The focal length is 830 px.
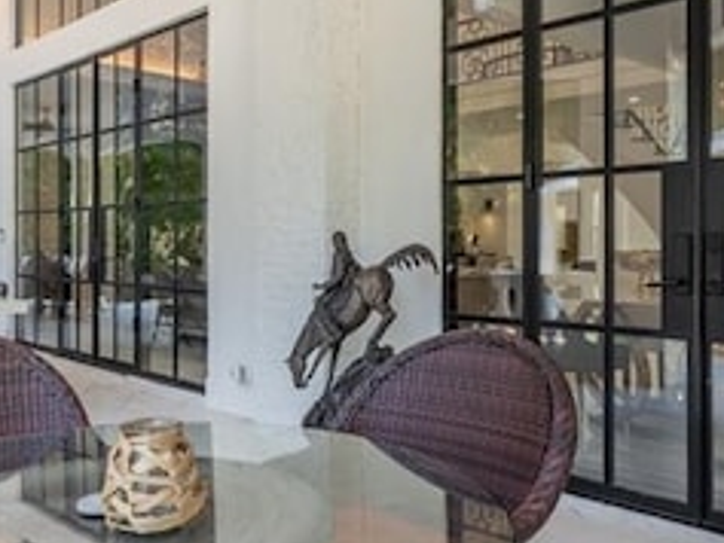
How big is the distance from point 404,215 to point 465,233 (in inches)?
14.8

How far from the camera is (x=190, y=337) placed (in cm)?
619

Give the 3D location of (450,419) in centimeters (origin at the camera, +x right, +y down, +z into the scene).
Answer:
(20, 35, 197)

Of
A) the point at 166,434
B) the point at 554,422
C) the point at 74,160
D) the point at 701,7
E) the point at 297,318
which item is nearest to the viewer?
the point at 166,434

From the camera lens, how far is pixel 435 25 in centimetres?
432

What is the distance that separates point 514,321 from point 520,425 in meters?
2.25

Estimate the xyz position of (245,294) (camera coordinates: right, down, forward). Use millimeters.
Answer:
(-794, 150, 5489)

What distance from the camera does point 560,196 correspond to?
384cm

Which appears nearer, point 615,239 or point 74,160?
point 615,239

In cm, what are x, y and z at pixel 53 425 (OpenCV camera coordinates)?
(-79, 39, 207)

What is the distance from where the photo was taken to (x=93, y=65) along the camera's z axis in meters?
7.24

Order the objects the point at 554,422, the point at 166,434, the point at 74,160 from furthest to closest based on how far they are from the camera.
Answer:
the point at 74,160 → the point at 554,422 → the point at 166,434

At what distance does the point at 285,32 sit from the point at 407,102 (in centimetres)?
92

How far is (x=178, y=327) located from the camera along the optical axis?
6292mm

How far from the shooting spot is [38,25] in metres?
8.18

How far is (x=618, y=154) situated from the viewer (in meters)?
3.60

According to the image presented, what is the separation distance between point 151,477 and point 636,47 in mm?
2926

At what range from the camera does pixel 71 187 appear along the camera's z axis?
25.0ft

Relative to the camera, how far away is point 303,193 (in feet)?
15.4

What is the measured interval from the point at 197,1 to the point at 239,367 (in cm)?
274

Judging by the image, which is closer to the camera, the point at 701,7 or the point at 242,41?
the point at 701,7

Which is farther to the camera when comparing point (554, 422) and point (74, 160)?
point (74, 160)

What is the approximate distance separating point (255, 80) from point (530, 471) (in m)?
3.93
